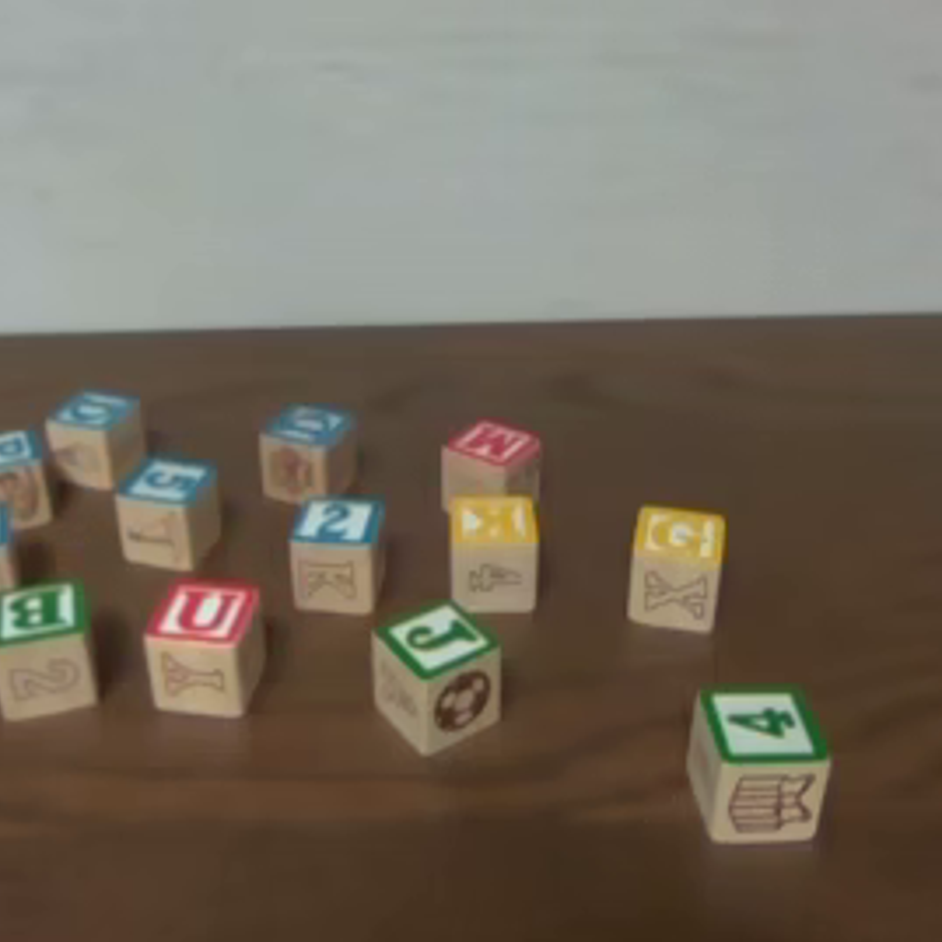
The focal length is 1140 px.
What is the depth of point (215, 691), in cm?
36.2
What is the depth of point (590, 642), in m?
0.397
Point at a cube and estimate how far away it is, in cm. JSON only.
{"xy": [758, 761], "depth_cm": 30.6}
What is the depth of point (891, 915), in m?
0.297
